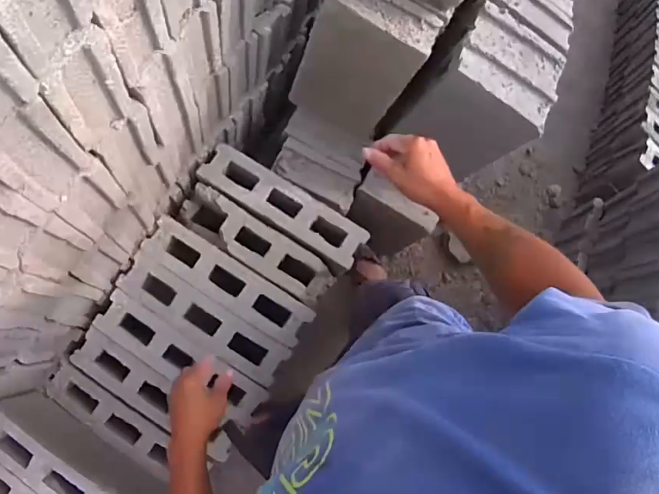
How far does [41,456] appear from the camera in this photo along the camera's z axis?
67.8 centimetres

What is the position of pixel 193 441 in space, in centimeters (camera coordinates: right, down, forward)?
(-15.8, 24.1, 52.9)

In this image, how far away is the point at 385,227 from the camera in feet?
4.53

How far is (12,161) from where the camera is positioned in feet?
1.38

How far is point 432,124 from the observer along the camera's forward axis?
33.13 inches

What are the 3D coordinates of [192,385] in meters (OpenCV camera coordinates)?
(-0.176, 0.186, 0.591)

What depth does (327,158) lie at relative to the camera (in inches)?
42.27

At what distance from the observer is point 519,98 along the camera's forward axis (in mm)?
735

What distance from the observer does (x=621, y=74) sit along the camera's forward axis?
150.8 cm

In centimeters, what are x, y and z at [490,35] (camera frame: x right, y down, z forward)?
(30.0, -36.5, 75.1)

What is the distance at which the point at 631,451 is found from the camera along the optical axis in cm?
13.8

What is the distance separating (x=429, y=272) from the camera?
1.41m
